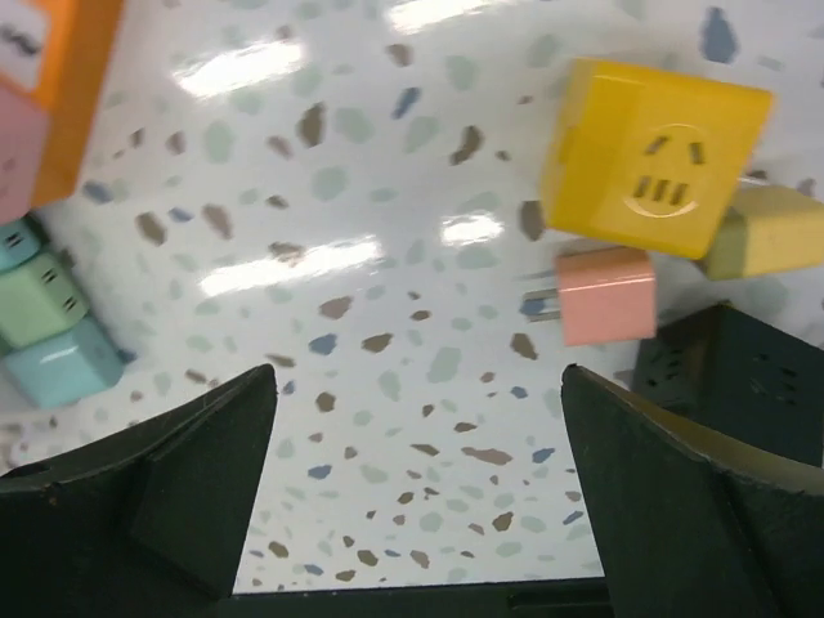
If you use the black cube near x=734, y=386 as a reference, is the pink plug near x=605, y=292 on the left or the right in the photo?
left
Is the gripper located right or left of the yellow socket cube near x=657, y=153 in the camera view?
left
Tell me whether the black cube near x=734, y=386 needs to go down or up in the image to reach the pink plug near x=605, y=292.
up
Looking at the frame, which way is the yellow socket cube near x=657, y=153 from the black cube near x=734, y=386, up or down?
up
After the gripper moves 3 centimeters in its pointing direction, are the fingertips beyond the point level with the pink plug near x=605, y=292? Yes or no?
no
